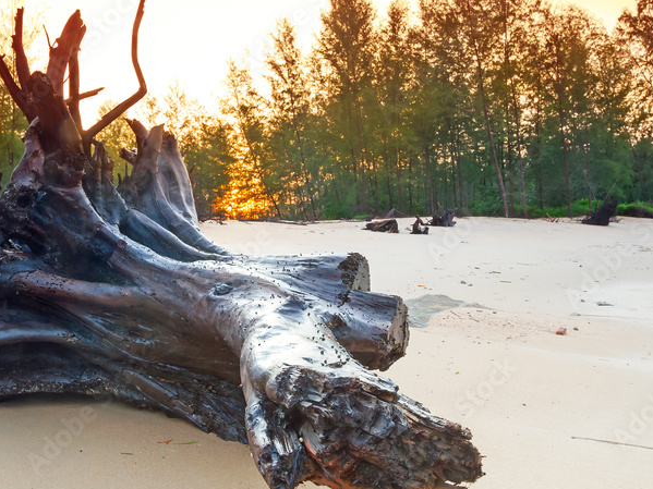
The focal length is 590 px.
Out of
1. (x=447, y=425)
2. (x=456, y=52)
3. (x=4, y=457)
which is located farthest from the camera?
(x=456, y=52)

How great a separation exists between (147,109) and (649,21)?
1944 cm

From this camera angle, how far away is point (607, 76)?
875 inches

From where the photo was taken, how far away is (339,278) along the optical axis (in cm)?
222

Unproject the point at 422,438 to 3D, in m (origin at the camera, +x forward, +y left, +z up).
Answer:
(1.13, -0.19, -0.37)

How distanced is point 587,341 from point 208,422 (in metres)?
2.64

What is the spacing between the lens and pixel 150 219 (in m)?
3.00

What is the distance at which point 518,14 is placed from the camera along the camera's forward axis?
58.2ft

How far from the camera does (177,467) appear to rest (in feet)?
5.77

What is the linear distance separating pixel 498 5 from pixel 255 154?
31.9ft

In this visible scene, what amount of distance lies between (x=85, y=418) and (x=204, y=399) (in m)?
0.44

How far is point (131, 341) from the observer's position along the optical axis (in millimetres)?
2089

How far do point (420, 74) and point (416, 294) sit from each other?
1613 cm

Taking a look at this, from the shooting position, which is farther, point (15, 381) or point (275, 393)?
point (15, 381)

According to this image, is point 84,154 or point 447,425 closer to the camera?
point 447,425

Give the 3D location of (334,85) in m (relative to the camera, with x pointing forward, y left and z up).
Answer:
(21.15, -0.30, 5.73)

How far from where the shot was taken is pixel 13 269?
7.41 feet

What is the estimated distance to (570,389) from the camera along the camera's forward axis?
259cm

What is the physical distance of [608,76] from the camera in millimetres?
22256

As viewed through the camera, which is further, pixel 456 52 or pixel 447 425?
pixel 456 52

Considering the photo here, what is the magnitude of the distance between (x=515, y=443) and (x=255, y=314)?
1024 mm

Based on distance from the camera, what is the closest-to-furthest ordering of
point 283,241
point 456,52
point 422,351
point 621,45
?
1. point 422,351
2. point 283,241
3. point 456,52
4. point 621,45

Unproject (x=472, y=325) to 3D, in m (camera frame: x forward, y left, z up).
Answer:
(3.92, -0.98, -0.54)
